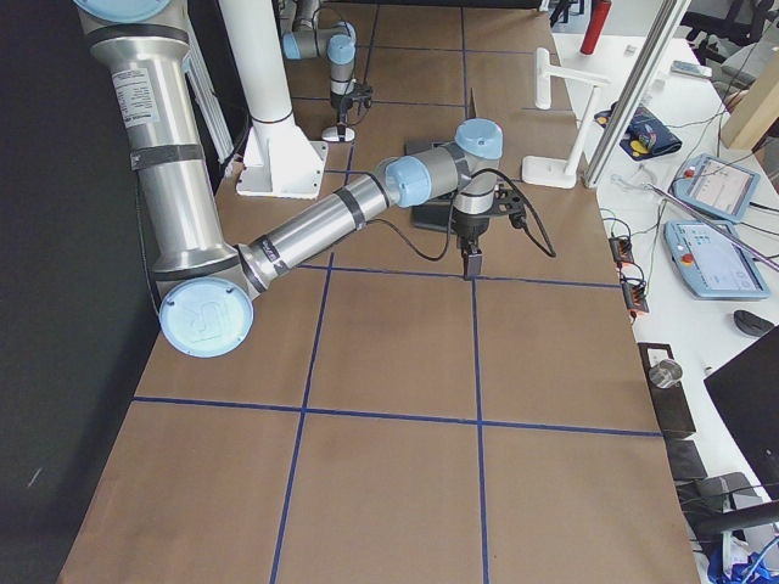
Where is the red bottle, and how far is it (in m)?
(598, 20), 2.002 m
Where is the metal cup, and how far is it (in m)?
(666, 372), 1.087 m
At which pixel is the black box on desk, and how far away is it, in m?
(665, 374), 1.082 m
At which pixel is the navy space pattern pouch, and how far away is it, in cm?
(644, 135), 172.3 cm
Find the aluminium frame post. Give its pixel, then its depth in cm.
(668, 21), 101.7 cm
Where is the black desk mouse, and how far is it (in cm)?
(750, 323), 124.7 cm
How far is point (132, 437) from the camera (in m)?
0.991
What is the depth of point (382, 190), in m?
0.809
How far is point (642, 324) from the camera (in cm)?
127.2
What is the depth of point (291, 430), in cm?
100.0
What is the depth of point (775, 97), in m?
1.545
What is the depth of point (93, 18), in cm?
51.5
